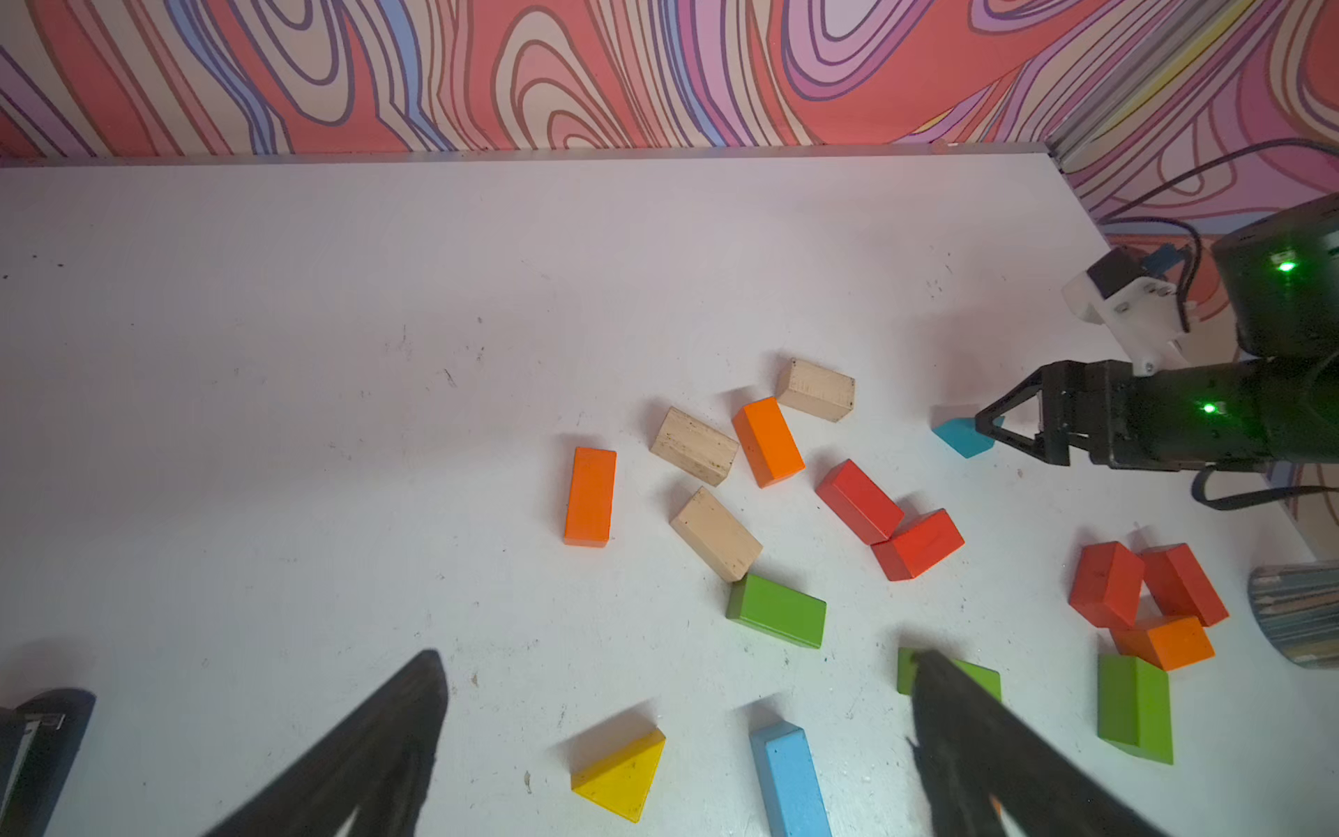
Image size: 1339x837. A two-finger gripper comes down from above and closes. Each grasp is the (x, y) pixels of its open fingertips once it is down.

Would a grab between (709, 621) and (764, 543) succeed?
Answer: Yes

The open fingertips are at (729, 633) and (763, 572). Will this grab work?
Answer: Yes

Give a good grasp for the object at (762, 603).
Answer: [[694, 598], [778, 545]]

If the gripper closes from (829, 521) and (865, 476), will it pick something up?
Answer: Yes

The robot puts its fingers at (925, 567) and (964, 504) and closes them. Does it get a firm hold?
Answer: No

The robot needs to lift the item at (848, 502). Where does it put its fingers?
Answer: [[870, 561], [918, 501]]

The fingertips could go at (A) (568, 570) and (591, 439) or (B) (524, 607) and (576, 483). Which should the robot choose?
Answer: A

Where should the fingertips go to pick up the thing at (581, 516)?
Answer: [[556, 499], [623, 506]]

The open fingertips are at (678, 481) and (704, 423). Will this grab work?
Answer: Yes

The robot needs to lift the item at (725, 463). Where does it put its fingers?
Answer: [[649, 424], [735, 472]]

